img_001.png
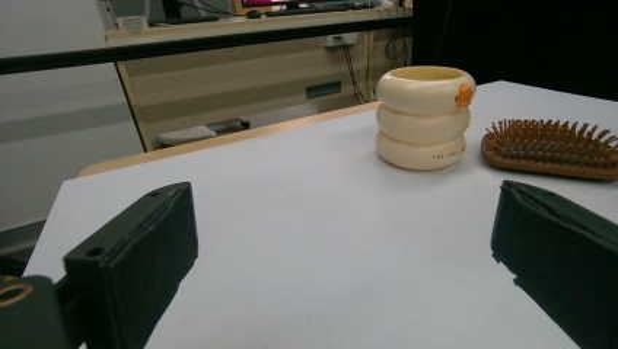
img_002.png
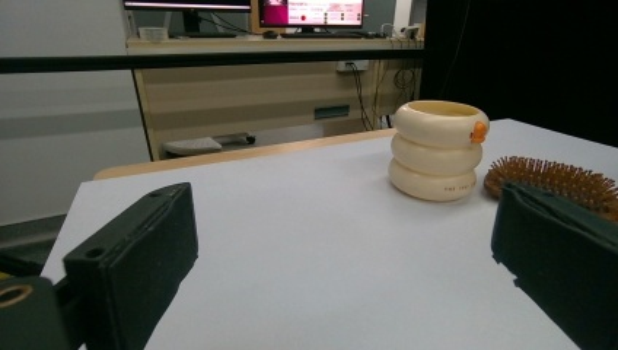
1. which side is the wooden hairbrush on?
right
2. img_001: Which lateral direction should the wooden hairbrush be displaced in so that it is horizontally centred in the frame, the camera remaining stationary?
left
